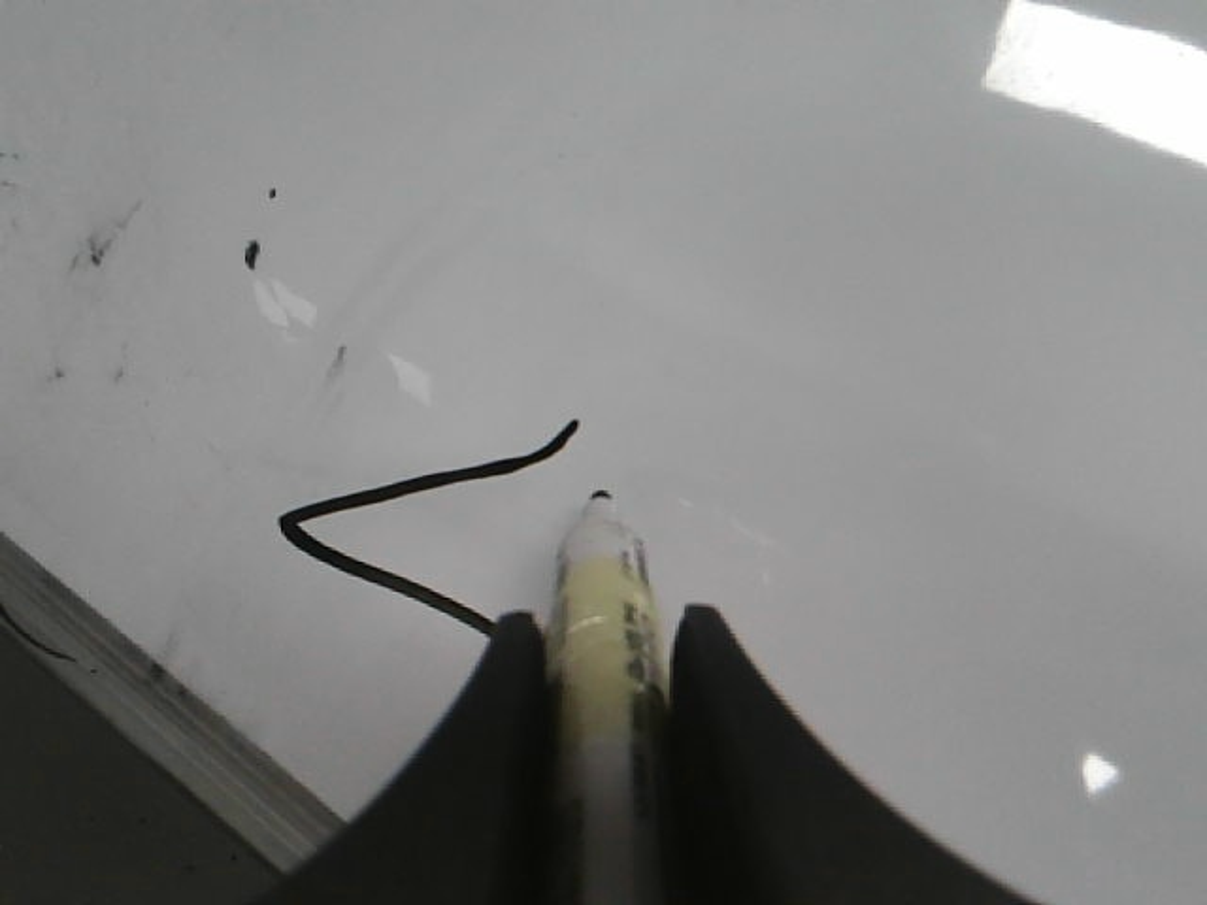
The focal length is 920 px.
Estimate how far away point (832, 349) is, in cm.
19.3
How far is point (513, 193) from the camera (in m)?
0.217
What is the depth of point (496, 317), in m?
0.216
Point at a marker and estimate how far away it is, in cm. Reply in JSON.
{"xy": [604, 643], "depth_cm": 10.6}
